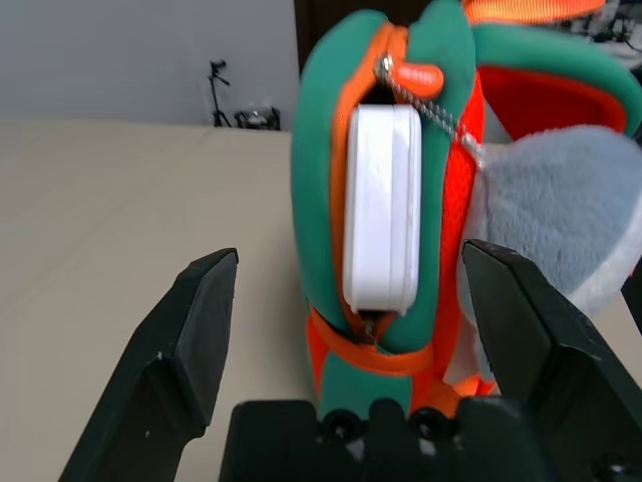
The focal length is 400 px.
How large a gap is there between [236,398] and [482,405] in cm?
26.3

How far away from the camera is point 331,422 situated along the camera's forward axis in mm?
62

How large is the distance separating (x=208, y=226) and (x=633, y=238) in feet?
1.360

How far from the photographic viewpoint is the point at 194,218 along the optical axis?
486 mm

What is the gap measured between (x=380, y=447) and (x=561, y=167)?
5.77 inches

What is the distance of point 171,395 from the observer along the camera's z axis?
81 millimetres

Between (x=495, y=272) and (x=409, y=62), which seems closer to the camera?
(x=495, y=272)

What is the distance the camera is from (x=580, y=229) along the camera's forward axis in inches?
5.87

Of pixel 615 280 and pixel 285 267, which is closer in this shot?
pixel 615 280

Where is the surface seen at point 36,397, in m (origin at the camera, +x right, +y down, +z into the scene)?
(-0.209, 0.113, 0.289)

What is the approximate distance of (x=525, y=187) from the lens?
16.6 cm

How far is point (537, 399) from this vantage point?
0.272 feet

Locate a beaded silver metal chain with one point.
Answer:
(436,115)

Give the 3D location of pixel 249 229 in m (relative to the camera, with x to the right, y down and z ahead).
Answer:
(-0.085, -0.017, 0.472)

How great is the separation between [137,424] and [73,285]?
0.375m

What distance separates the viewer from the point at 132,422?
0.227 ft

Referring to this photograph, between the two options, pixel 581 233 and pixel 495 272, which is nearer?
pixel 495 272

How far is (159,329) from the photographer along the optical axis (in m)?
0.084
